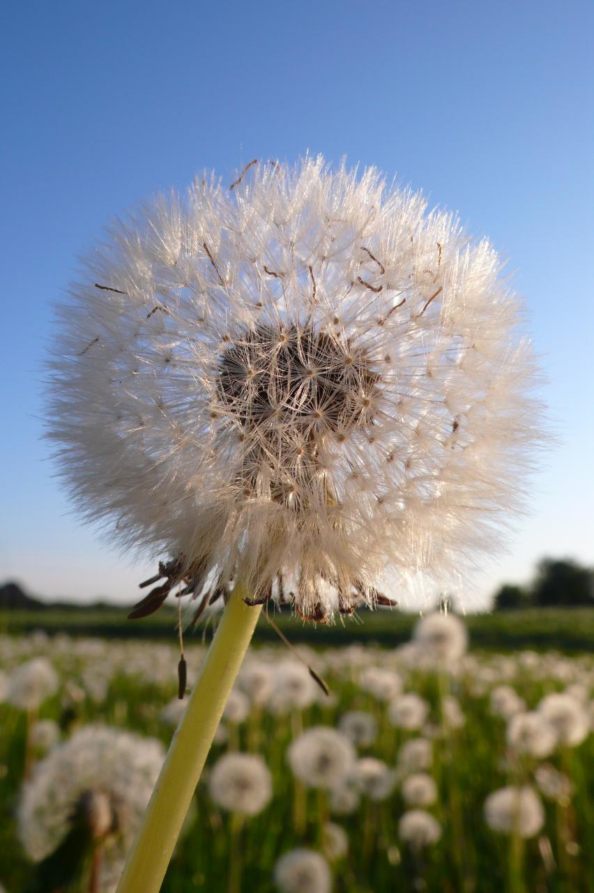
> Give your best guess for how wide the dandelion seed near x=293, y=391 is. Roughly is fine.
0.05 m
